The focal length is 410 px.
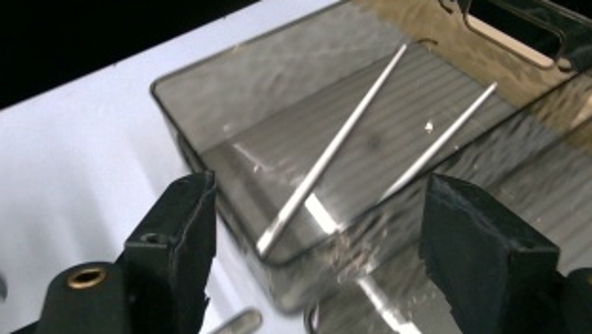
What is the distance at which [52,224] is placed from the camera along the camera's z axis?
29.2 centimetres

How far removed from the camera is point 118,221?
290 millimetres

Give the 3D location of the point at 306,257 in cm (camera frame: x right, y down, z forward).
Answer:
(0.4, 4.0, 18.2)

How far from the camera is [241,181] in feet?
0.996

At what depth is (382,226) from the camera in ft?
0.687

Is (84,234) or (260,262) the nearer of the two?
(260,262)

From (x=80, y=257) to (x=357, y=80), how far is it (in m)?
0.257

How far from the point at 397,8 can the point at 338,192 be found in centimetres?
17.2

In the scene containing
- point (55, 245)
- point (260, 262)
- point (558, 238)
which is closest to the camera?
point (260, 262)

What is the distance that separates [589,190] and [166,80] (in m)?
0.288

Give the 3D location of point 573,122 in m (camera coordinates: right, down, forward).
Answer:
(0.195, -0.031, 0.298)

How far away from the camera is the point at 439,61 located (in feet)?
1.213

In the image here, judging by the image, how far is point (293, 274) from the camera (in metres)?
0.188

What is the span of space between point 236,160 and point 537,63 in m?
0.238

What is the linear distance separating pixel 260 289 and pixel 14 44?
46.3 cm

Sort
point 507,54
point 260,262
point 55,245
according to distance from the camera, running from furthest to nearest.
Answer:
point 507,54
point 55,245
point 260,262

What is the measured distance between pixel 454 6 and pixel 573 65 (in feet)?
0.349

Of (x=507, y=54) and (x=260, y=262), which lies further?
(x=507, y=54)

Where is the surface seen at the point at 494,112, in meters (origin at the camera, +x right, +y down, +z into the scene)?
(0.155, -0.042, 0.329)

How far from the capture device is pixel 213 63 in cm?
27.9

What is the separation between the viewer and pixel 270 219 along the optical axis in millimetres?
282

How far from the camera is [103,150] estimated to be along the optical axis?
33.3 cm

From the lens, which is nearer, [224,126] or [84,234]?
[84,234]
